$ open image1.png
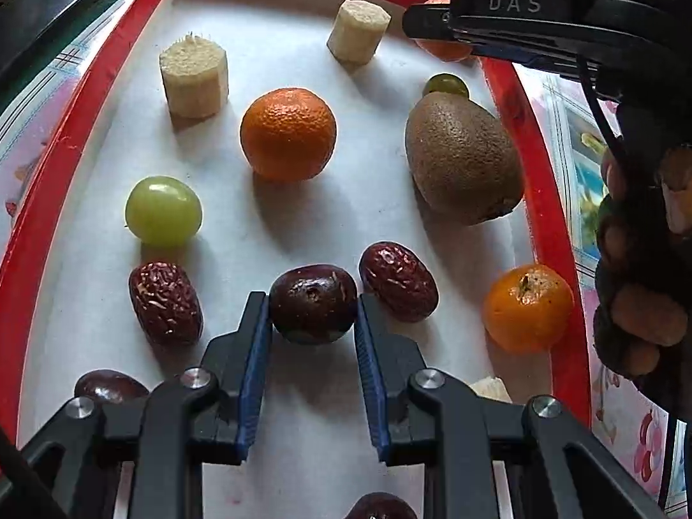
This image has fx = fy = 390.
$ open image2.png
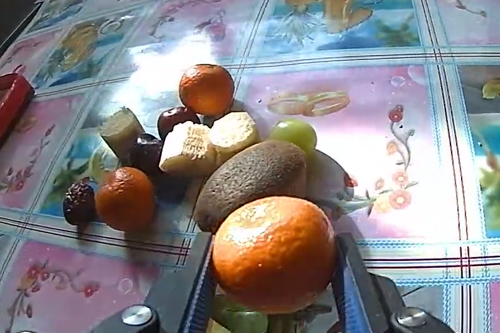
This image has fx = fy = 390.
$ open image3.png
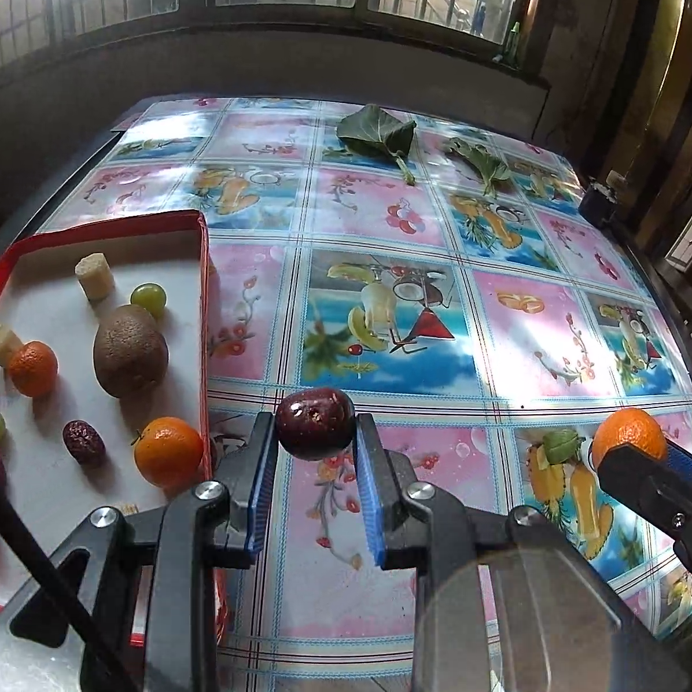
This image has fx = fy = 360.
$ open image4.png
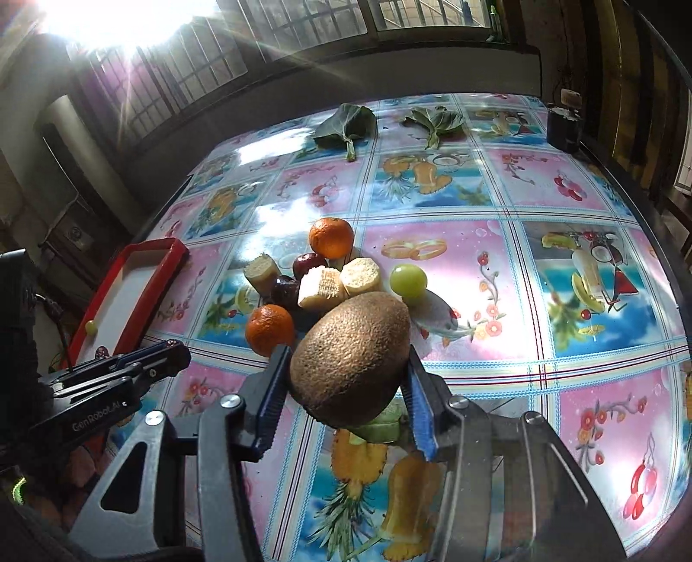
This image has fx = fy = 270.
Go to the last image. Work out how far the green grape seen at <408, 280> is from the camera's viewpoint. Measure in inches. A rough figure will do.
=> It's about 7 in away.
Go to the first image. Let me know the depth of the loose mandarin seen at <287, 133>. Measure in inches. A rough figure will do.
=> It's 5 in away.
